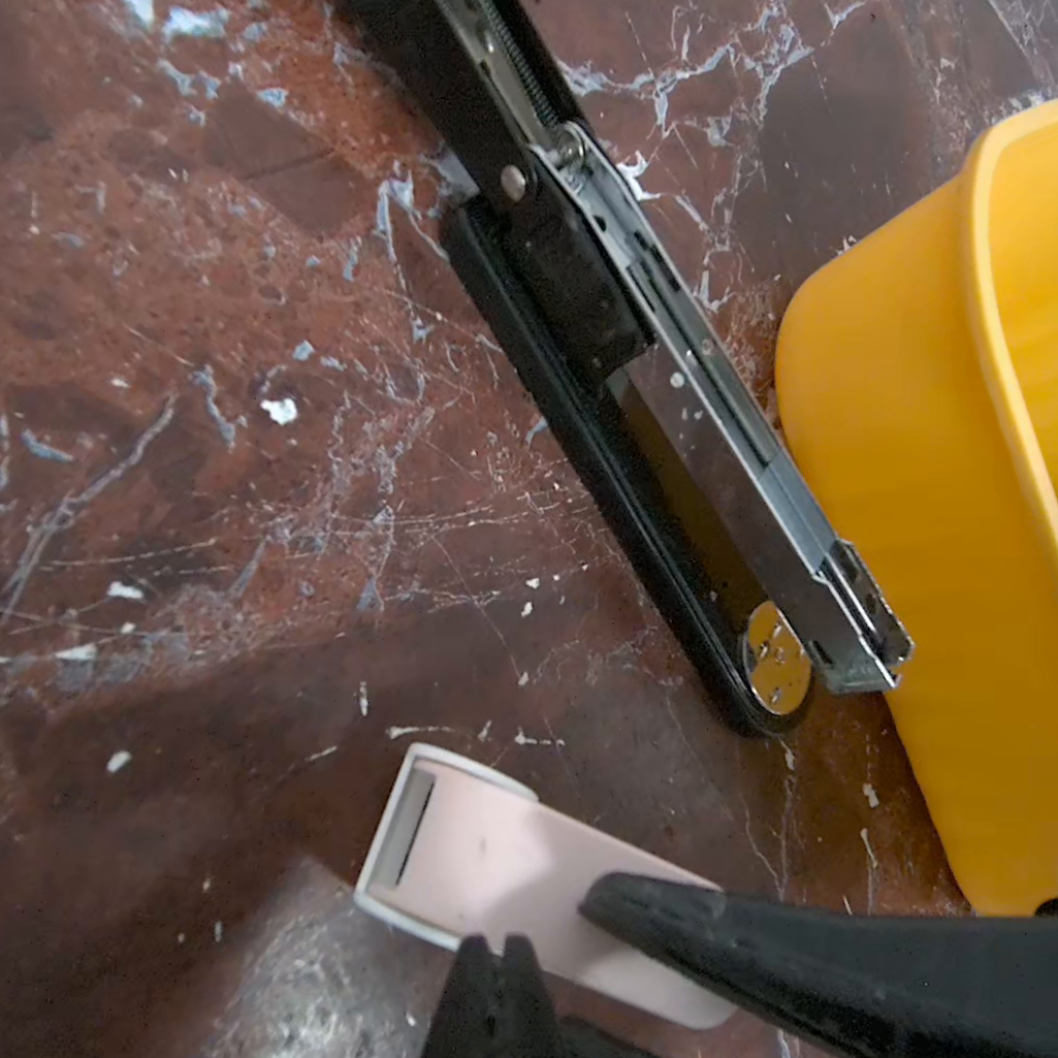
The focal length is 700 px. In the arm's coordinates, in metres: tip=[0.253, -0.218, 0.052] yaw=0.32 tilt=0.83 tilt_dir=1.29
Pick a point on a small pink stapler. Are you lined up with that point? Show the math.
Small pink stapler: at (476, 854)
Spot straight below the gripper: (384, 918)
Error right in the picture ≈ 0.006 m
Error up in the picture ≈ 0.013 m
Picture right, in the arm's axes = (cos(yaw), sin(yaw)) = (cos(0.32), sin(0.32)) = (0.949, 0.315)
Picture up, in the arm's axes = (-sin(yaw), cos(yaw)) = (-0.315, 0.949)
Move = error right × picture right + error up × picture up = 0.006 × (0.949, 0.315) + 0.013 × (-0.315, 0.949) = (0.002, 0.014) m
Target = tip + move = (0.253, -0.218) + (0.002, 0.014) = (0.255, -0.204) m
Distance to move = √(0.002² + 0.014²) = 0.014 m
Lined up (within 0.02 m)? 0.014 < 0.02, so yes
